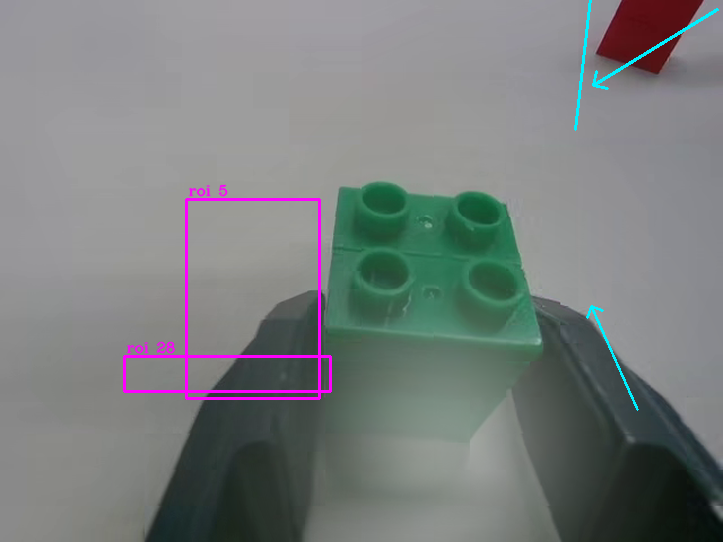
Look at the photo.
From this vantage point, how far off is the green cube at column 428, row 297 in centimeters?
7.4 cm
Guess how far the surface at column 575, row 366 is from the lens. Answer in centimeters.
7.0 cm
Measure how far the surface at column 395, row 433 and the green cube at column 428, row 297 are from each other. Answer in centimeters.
3.3 cm
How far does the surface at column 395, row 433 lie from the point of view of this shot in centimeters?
9.0 cm
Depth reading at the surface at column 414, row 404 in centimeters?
8.3 cm
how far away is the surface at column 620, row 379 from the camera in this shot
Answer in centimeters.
6.6 cm
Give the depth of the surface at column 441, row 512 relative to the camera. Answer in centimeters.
8.2 cm
